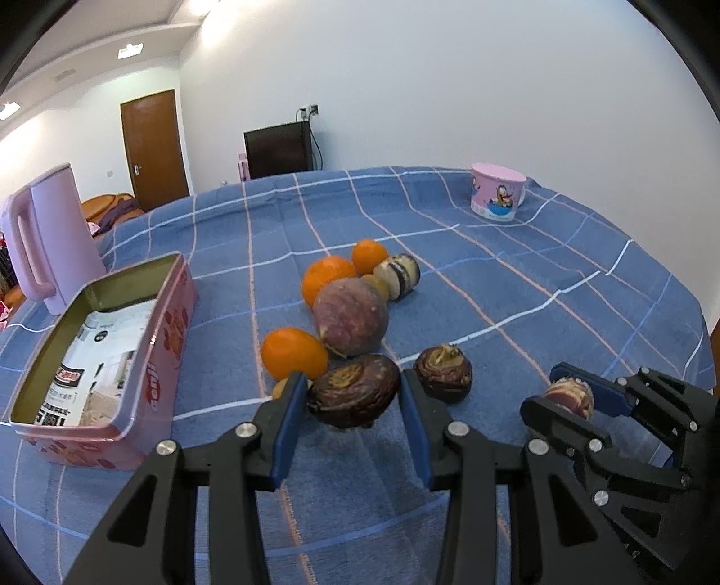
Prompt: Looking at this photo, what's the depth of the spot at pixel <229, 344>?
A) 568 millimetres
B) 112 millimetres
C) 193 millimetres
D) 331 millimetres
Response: C

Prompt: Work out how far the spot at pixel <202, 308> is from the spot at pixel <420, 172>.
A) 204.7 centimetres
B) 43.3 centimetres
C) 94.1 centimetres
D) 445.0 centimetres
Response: B

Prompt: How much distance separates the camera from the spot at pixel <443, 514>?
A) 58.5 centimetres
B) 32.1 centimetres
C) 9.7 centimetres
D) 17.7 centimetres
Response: C

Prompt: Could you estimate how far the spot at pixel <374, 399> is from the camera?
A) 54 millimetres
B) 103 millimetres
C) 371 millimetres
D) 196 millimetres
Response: B

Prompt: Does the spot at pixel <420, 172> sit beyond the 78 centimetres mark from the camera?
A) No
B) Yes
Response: A

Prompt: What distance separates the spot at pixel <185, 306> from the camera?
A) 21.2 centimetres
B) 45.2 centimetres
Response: A

